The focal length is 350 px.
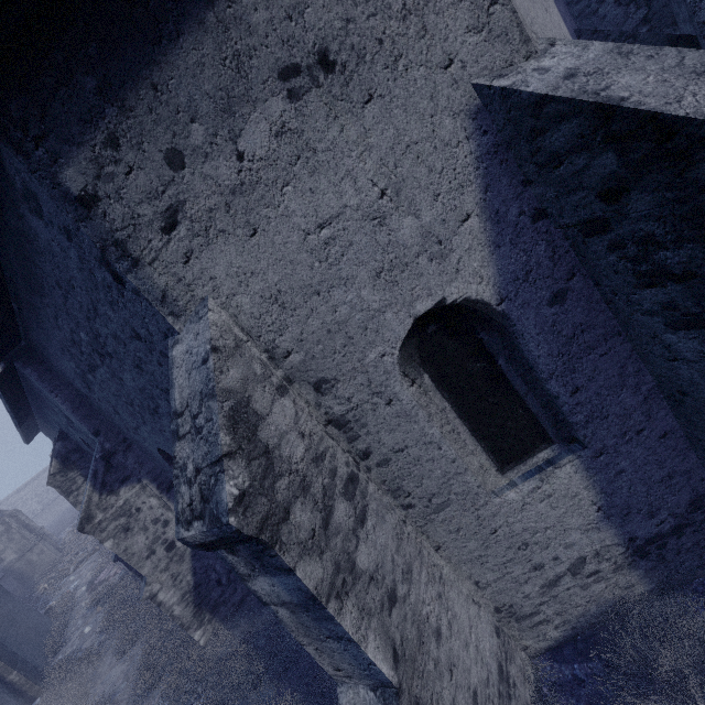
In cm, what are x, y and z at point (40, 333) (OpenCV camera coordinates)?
(-500, -31, 565)

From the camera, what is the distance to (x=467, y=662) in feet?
10.2

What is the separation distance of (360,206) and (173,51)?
160 cm

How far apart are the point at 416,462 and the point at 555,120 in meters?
2.79

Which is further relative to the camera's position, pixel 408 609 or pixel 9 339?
pixel 9 339

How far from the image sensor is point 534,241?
2.73 metres

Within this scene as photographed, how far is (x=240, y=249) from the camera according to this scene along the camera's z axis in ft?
9.03

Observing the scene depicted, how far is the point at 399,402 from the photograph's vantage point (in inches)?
123

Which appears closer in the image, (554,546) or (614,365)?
(614,365)

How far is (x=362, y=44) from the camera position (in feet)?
7.77

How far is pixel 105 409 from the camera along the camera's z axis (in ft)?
22.1

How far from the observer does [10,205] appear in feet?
10.3

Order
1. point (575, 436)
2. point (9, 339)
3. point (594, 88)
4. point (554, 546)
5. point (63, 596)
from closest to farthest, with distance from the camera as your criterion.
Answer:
point (594, 88) < point (575, 436) < point (554, 546) < point (9, 339) < point (63, 596)

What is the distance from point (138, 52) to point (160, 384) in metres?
3.03

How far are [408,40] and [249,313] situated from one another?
2216mm

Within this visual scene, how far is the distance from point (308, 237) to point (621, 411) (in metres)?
3.11

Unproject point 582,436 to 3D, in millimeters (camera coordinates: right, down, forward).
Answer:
(2095, 769, 3215)

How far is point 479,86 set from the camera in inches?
94.3

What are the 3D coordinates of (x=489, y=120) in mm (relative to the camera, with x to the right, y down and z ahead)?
(971, -1642, 2496)

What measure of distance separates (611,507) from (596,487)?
0.99ft

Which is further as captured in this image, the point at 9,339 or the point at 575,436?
the point at 9,339

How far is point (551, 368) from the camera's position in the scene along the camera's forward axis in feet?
9.93

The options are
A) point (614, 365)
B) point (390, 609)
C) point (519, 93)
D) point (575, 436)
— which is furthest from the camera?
point (575, 436)
